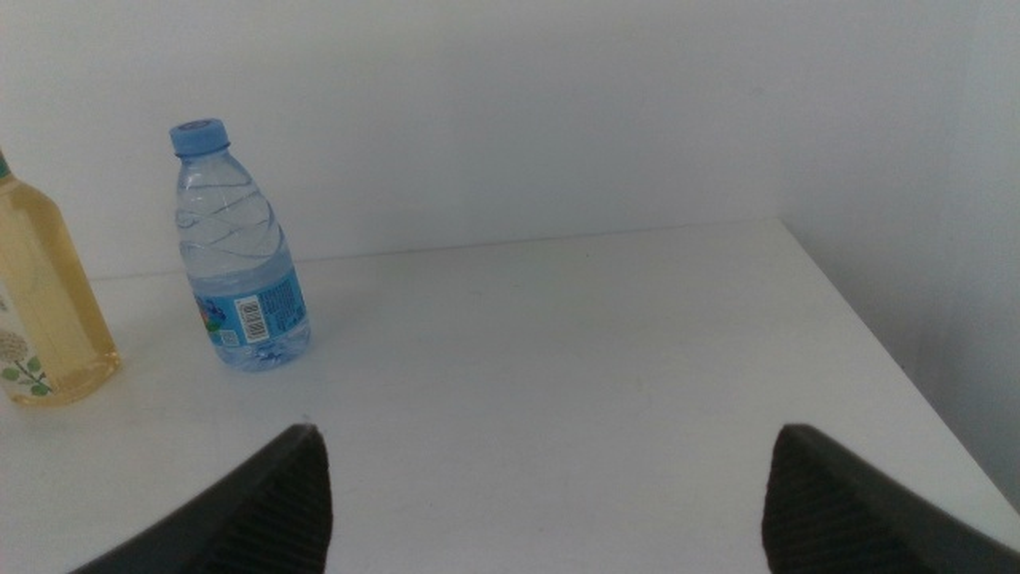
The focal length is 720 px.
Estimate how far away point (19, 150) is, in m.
0.625
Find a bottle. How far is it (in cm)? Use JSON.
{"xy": [235, 252], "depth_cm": 46.1}
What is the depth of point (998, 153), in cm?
53.9
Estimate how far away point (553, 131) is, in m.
0.610
